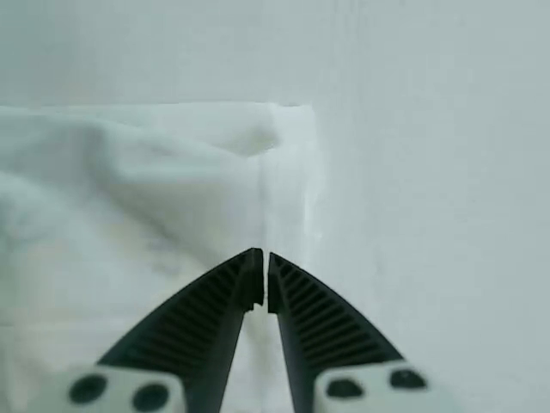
<question>How far is it from the point at x=334, y=268 over to the shirt seen at x=130, y=198?</question>
<answer>11.3 centimeters.</answer>
<question>Say the depth of the point at x=531, y=158.</question>
<answer>20.4 centimeters.</answer>
<question>Can you tell how far the point at x=334, y=268 is from the camera?</question>
<answer>20.6 centimeters.</answer>
<question>What's the depth of the shirt seen at x=130, y=198 in this frame?</question>
<answer>20.3 centimeters.</answer>
